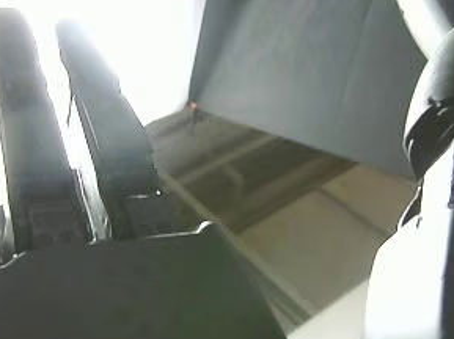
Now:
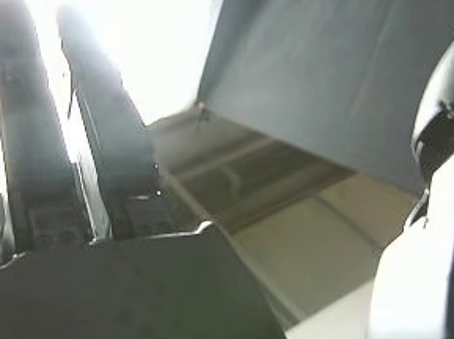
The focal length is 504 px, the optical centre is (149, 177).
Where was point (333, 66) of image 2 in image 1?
[322, 56]
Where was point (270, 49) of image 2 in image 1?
[258, 43]
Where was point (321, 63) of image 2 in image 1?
[309, 54]
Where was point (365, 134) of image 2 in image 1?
[359, 122]
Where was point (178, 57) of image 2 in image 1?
[165, 58]
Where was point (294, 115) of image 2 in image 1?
[287, 108]
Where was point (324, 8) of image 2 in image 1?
out of view
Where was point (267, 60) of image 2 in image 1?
[256, 55]
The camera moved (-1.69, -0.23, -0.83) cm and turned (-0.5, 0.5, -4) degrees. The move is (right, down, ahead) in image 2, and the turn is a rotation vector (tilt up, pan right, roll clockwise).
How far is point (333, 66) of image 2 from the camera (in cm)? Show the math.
Match in image 1: (322, 56)
Lens distortion: small
With the camera's turn undone = (322, 56) rotated by (0.5, -0.5, 4) degrees = (326, 64)
Shift in x = 326 − 333 = -7 px, too small to triangulate
Estimated depth ≈ 89.0 cm
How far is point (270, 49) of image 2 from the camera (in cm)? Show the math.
Match in image 1: (258, 43)
Lens distortion: small
With the camera's turn undone = (258, 43) rotated by (0.5, -0.5, 4) degrees = (263, 46)
Shift in x = 263 − 270 = -7 px, too small to triangulate
Estimated depth ≈ 95.8 cm
